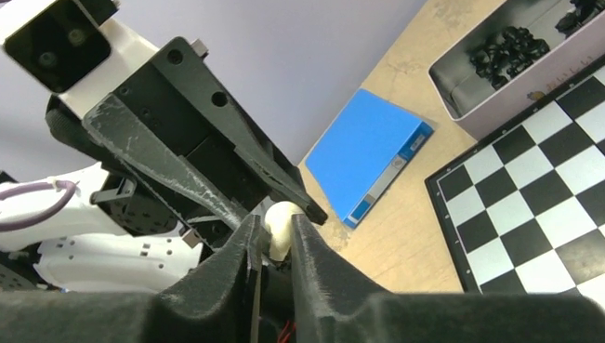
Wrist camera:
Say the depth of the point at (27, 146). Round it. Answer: It's 64 centimeters away.
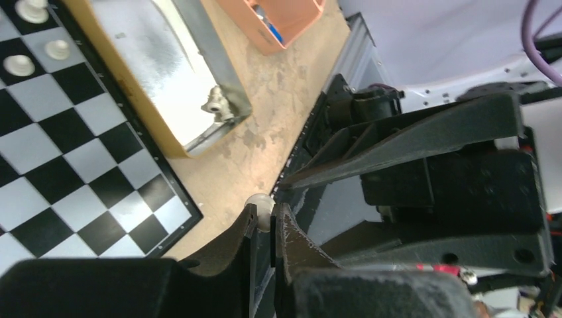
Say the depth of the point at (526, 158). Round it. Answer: It's 14 centimeters away.
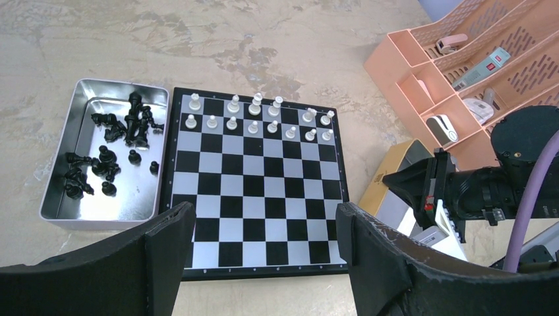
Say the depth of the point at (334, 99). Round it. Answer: It's 55 centimeters away.
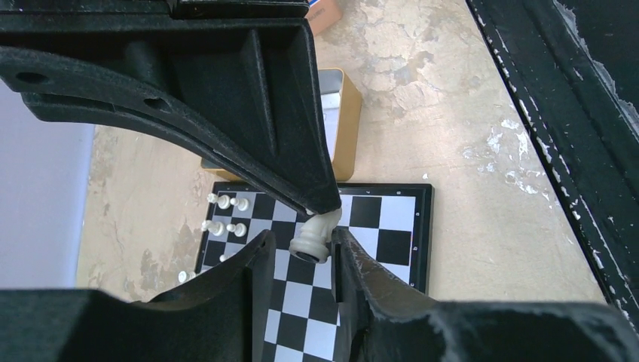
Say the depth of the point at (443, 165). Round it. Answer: It's 32 centimeters away.
